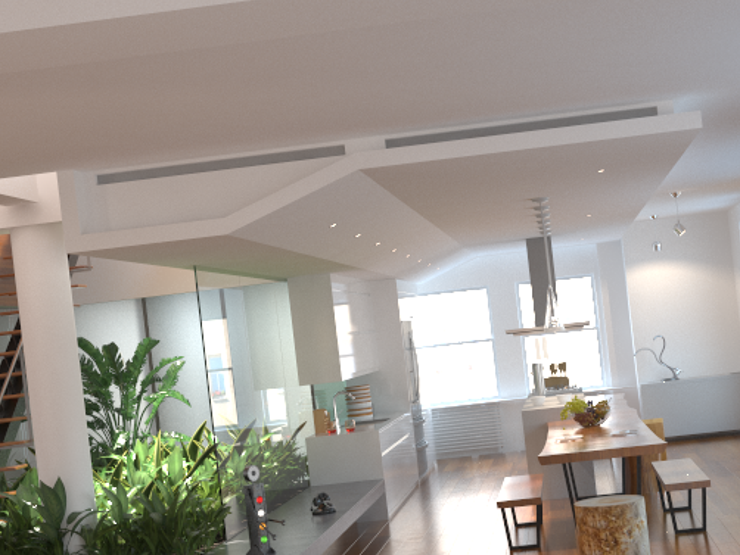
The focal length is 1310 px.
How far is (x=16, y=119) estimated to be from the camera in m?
5.64

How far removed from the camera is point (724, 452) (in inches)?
539

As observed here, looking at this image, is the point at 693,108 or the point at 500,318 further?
the point at 500,318

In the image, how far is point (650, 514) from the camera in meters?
10.1

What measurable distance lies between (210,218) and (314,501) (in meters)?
3.26

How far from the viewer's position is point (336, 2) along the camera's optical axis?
3908mm

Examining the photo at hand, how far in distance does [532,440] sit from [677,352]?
470 centimetres

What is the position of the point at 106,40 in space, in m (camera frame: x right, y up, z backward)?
(-0.80, 0.72, -4.11)

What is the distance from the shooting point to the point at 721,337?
51.6 ft

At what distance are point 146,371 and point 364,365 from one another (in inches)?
84.2

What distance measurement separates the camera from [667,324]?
1584 centimetres

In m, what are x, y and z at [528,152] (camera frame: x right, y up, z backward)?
(0.84, 0.66, -6.94)

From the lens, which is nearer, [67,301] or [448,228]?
[67,301]

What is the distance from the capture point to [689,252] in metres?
15.8

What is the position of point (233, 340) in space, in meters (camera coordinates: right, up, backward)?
(-1.00, -0.47, -9.78)

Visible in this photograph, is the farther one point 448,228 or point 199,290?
point 448,228

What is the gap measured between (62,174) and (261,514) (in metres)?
2.45

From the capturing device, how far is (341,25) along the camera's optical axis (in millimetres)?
4201

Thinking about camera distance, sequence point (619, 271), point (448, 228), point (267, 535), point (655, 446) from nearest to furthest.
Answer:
point (267, 535), point (655, 446), point (448, 228), point (619, 271)

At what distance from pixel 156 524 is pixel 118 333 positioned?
16.2ft

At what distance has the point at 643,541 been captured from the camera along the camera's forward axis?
8.26 m

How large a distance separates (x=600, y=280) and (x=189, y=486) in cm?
879

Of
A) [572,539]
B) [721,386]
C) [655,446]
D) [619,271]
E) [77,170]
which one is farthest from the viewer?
[619,271]
